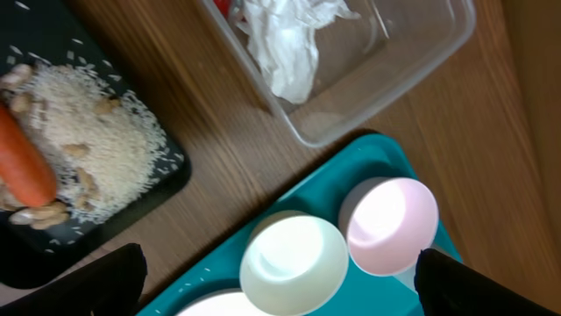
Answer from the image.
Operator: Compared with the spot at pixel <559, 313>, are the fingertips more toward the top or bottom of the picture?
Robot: The fingertips are closer to the top edge than the spot at pixel <559, 313>.
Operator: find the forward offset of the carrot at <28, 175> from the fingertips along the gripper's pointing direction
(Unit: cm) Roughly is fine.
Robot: 13 centimetres ahead.
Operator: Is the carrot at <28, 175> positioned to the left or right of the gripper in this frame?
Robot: For the carrot at <28, 175>, it's left.
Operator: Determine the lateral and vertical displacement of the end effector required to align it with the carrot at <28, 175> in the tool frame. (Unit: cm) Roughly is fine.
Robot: Shift 21 centimetres left and 4 centimetres down.
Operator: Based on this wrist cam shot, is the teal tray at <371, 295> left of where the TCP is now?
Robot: Nope.
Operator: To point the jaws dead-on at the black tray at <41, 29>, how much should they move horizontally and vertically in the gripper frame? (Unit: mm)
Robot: Go 199 millimetres left and 65 millimetres up.
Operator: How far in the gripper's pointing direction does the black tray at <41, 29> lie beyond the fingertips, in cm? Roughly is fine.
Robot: The black tray at <41, 29> is 19 centimetres ahead.
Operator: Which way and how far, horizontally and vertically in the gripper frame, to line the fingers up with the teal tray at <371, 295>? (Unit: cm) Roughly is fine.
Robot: Go 13 centimetres right and 28 centimetres down.
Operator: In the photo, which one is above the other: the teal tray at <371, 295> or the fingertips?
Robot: The fingertips appear above the teal tray at <371, 295> in the photo.
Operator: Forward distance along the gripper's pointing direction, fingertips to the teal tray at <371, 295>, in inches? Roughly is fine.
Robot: About 8 inches, forward only.
